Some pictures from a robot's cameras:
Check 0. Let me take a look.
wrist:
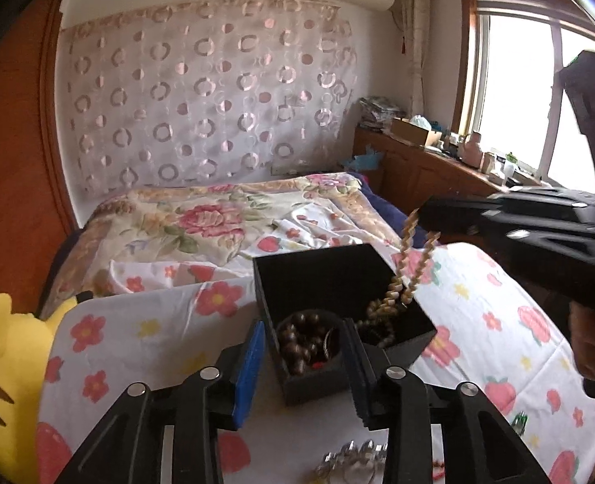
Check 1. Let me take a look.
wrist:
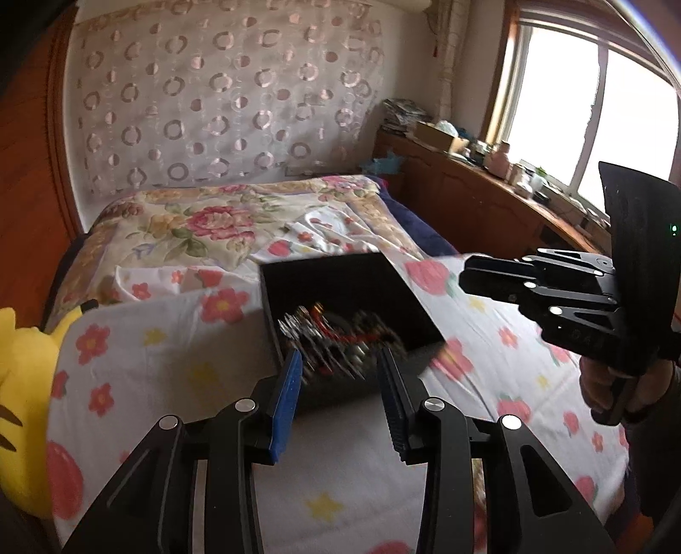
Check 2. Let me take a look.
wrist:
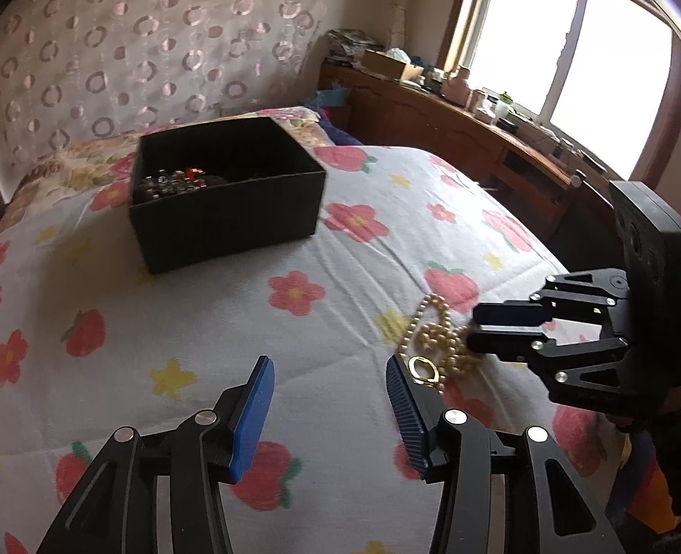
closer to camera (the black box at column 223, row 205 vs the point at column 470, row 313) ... the black box at column 223, row 205
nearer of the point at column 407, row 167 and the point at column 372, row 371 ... the point at column 372, row 371
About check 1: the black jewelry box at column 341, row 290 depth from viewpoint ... 27.4 cm
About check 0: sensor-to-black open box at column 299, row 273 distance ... 25.2 cm
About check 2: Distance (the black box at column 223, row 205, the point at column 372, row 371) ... 12.9 cm
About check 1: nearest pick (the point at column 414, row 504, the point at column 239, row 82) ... the point at column 414, row 504
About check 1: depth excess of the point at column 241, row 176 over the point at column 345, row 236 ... 87.7 cm
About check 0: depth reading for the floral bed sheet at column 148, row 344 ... 20.3 cm
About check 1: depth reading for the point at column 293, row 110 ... 154.8 cm
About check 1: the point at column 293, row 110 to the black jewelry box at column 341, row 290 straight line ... 184.6 cm
